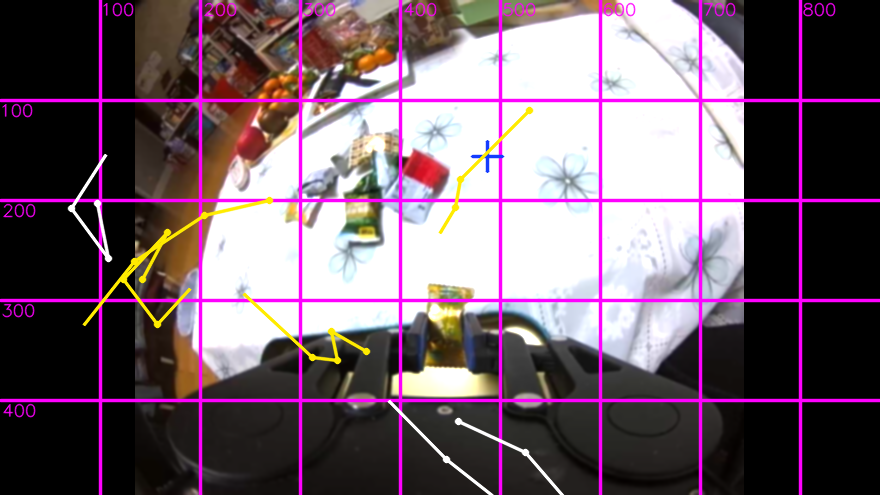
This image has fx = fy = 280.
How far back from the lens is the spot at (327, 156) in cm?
Roughly 40.9 cm.

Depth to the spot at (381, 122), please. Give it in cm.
About 39.0 cm.

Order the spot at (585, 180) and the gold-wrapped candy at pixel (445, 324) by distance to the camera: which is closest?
The gold-wrapped candy at pixel (445, 324) is closer to the camera.

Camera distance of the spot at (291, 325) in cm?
Somewhere near 30.4 cm.

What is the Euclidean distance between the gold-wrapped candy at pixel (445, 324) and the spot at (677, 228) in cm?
The distance is about 22.1 cm.

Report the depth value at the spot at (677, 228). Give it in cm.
19.2 cm, roughly.

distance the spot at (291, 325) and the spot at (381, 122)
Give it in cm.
Looks like 31.2 cm.

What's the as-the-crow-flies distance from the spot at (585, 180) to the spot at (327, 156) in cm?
It's about 37.5 cm.

